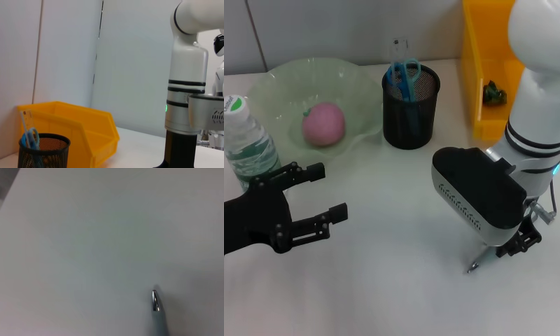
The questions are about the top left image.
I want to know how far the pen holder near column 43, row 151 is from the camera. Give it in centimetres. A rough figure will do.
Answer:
Depth: 32 centimetres.
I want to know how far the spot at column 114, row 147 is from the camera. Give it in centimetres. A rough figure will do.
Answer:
Depth: 53 centimetres.
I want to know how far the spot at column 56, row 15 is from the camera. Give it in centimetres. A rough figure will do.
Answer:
Depth: 62 centimetres.
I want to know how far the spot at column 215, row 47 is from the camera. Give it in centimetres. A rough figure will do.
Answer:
Depth: 191 centimetres.
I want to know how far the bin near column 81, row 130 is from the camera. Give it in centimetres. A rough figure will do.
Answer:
Depth: 44 centimetres.
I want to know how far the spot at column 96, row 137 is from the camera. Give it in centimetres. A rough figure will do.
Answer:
Depth: 56 centimetres.
